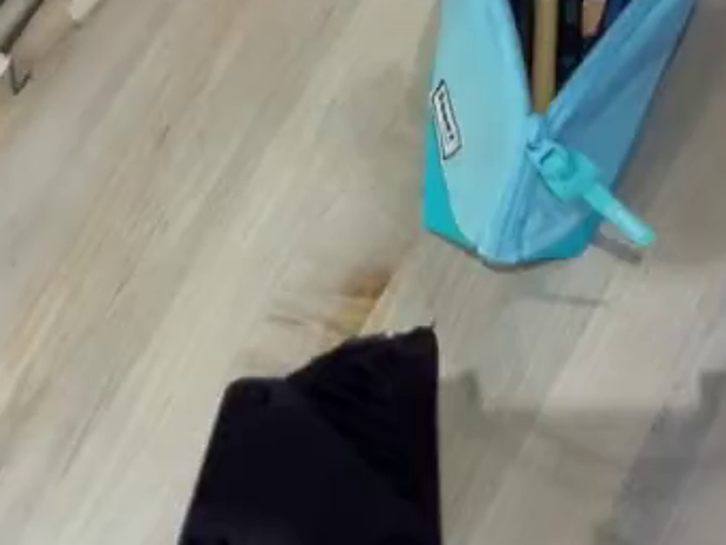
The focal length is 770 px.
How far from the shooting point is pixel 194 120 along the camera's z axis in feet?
1.368

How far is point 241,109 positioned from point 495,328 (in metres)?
0.175

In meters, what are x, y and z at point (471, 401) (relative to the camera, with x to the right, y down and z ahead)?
(0.050, 0.059, 0.348)

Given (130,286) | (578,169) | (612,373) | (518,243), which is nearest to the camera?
(578,169)

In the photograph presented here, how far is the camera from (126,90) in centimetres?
43.1

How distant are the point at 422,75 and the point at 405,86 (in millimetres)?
10

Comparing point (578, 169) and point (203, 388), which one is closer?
point (578, 169)

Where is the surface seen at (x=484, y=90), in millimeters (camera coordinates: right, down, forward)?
(48, -72, 304)

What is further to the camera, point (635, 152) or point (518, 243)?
point (635, 152)

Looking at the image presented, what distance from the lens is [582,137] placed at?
29.8 cm

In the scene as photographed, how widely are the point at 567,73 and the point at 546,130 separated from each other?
0.072 m

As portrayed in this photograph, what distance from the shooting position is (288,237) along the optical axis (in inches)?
15.31

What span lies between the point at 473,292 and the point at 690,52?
0.522 ft

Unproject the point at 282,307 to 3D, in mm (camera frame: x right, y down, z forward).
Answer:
(-38, 17, 381)

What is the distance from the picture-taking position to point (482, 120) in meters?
0.308

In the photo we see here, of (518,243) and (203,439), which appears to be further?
(203,439)

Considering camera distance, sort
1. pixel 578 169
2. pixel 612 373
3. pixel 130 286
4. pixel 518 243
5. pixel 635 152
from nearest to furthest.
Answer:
pixel 578 169 → pixel 518 243 → pixel 612 373 → pixel 635 152 → pixel 130 286

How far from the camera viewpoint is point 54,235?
0.418 metres

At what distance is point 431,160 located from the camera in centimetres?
35.8

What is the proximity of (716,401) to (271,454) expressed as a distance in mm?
251

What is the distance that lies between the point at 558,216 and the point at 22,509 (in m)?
0.287

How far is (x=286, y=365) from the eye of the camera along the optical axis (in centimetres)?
37.3

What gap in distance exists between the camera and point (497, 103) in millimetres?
295
